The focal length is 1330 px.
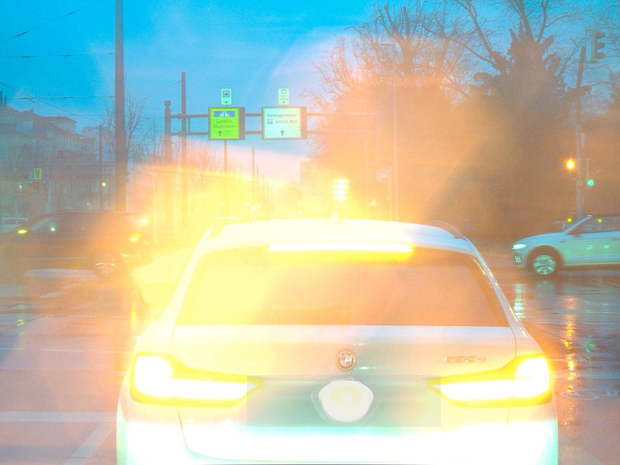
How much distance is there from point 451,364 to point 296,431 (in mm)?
620

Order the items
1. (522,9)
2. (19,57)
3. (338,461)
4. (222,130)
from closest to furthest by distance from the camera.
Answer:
(338,461)
(522,9)
(19,57)
(222,130)

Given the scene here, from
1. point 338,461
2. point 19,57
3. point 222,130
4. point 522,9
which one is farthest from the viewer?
point 222,130

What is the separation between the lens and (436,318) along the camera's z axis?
4.87 m

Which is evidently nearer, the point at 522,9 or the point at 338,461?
the point at 338,461

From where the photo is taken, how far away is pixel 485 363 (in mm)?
4873

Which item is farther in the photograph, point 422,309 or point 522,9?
point 522,9

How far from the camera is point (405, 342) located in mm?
4893

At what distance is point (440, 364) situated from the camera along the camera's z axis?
488cm

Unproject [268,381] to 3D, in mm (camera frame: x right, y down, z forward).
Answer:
(-151, 538, 4848)

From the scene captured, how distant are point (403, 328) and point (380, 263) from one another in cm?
27

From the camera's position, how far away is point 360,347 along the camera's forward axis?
16.0 ft

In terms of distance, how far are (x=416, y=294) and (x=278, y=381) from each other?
599mm

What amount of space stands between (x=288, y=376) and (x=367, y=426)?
1.12ft

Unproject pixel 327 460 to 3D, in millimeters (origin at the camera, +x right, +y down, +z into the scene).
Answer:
(63, 827, 4852)

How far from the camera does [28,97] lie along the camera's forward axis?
159 ft

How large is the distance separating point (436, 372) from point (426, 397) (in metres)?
0.11

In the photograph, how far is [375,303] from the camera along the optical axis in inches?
193

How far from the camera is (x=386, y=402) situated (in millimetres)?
4846

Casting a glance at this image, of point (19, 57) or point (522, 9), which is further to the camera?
point (19, 57)

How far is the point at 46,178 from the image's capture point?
159 ft

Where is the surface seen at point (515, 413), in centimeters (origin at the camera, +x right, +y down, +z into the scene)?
(76, 66, 492)

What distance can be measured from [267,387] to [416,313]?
2.00 feet
